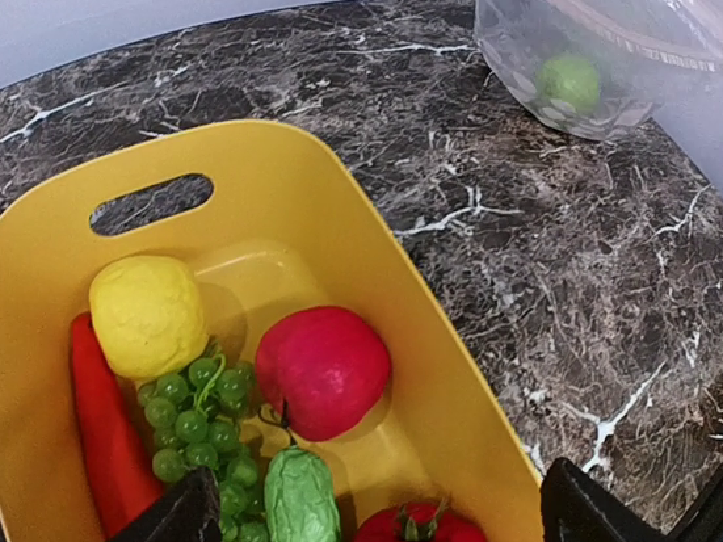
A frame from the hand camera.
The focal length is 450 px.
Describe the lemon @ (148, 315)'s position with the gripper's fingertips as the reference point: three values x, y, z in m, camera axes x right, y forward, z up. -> (-0.123, 0.129, 0.019)
